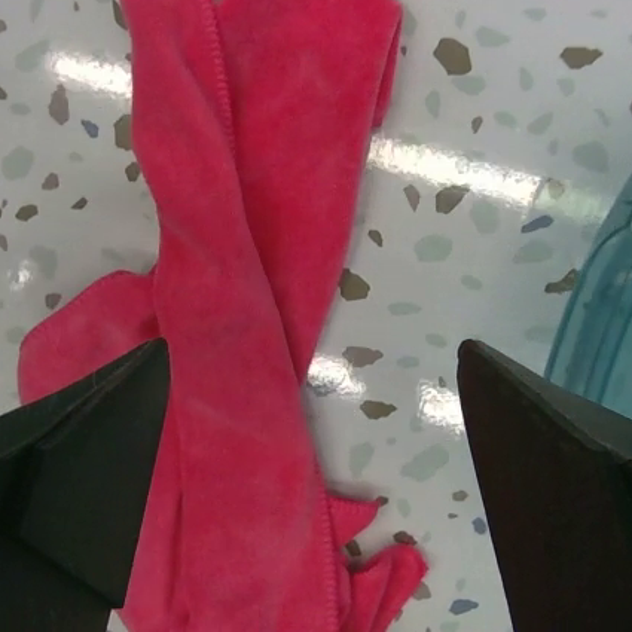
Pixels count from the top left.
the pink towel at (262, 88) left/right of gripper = left
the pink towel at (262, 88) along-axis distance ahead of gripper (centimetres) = 18.3
